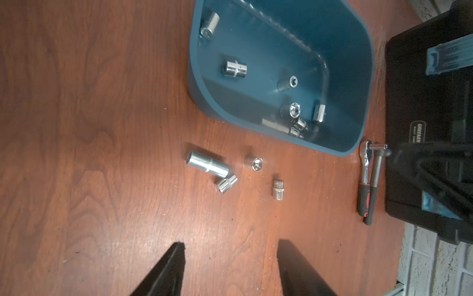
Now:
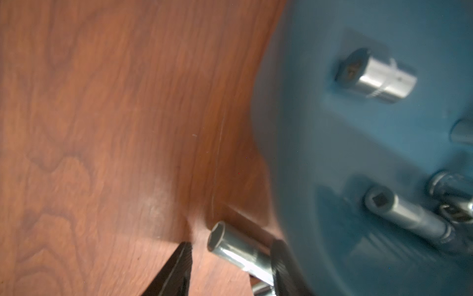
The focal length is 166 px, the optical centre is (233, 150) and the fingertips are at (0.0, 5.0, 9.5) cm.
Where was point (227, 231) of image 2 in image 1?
[194, 152]
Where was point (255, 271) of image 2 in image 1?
[213, 169]
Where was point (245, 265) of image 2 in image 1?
[207, 168]
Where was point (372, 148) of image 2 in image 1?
[249, 97]
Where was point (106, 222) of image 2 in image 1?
[125, 168]
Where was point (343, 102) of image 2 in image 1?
[229, 80]
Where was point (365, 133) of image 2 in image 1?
[243, 91]
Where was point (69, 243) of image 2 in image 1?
[103, 187]
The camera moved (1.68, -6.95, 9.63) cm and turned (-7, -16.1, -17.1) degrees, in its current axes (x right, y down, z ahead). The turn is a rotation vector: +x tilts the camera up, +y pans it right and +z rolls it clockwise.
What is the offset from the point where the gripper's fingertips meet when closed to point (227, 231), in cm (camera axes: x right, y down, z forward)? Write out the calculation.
In image 1: (194, 152)
Lens distortion: small
Corrected for the turn = (194, 152) rotated by (7, 16.1, 17.1) degrees = (245, 127)
Disparity in y = 127 - 231 = -104 px
Pixels from centre = 127 - 150 = -23 px
Depth = (focal length * move down - pixels from centre * move ahead) / disparity = (166 * (-6.95) - (-23) * 9.63) / (-104) = (-1153.7 - (-221.49)) / (-104) = -932.21 / (-104) = 9.0 cm
Right of the camera: about -0.3 cm
Down from the camera: about 4.1 cm
Offset = (right, down, depth) - fingertips = (-0.3, 4.1, 9.0) - (0.0, 5.0, 9.5) = (-0.3, -0.9, -0.5) cm
Would the fingertips close on that exact spot? maybe
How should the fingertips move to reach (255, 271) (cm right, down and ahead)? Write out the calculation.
In image 1: (213, 169)
Lens distortion: small
Corrected for the turn = (213, 169) rotated by (7, 16.1, 17.1) degrees = (258, 149)
Disparity in y = 149 - 271 = -122 px
Pixels from centre = 149 - 150 = -1 px
Depth = (focal length * move down - pixels from centre * move ahead) / disparity = (166 * (-6.95) - (-1) * 9.63) / (-122) = (-1153.7 - (-9.63)) / (-122) = -1144.07 / (-122) = 9.4 cm
Right of the camera: about 1.3 cm
Down from the camera: about 6.4 cm
Offset = (right, down, depth) - fingertips = (1.3, 6.4, 9.4) - (0.0, 5.0, 9.5) = (1.3, 1.4, -0.1) cm
Would the fingertips close on that exact spot? maybe
